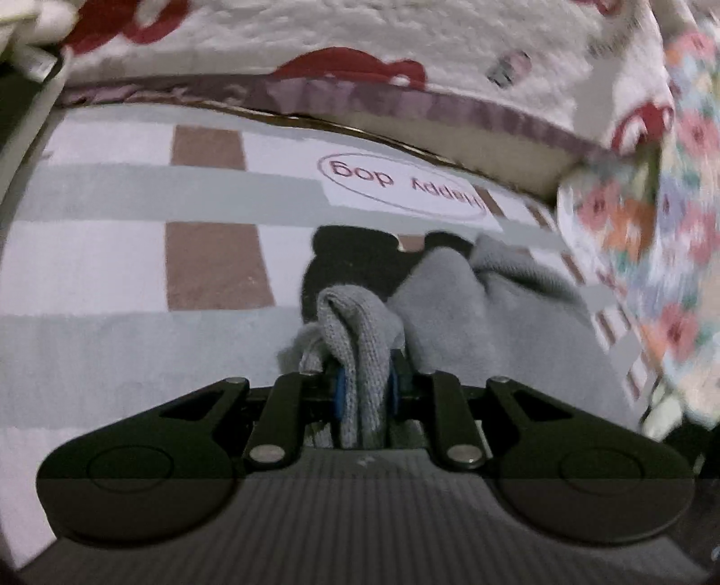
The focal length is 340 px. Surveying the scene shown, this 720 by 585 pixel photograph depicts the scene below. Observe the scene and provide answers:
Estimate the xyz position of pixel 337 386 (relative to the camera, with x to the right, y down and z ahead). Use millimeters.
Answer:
(-9, 29, 107)

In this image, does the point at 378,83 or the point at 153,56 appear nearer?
the point at 153,56

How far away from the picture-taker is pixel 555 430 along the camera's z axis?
6.4 centimetres

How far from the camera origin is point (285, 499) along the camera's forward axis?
51 millimetres

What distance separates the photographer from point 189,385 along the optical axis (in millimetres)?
150

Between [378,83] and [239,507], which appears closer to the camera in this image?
[239,507]

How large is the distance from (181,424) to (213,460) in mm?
16

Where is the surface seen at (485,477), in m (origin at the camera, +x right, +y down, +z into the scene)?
(0.024, 0.036, 0.058)

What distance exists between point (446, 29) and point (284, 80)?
224mm

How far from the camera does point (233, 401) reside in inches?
3.19

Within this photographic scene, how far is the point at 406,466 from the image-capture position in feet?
0.200

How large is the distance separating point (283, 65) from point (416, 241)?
248 mm

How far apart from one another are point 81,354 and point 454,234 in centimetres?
37.1

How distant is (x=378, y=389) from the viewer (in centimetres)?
11.9

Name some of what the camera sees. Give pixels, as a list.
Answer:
- striped bedsheet [134,269]

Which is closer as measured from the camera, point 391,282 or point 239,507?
point 239,507

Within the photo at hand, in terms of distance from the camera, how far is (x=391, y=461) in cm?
6.3

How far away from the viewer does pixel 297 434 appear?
71 millimetres
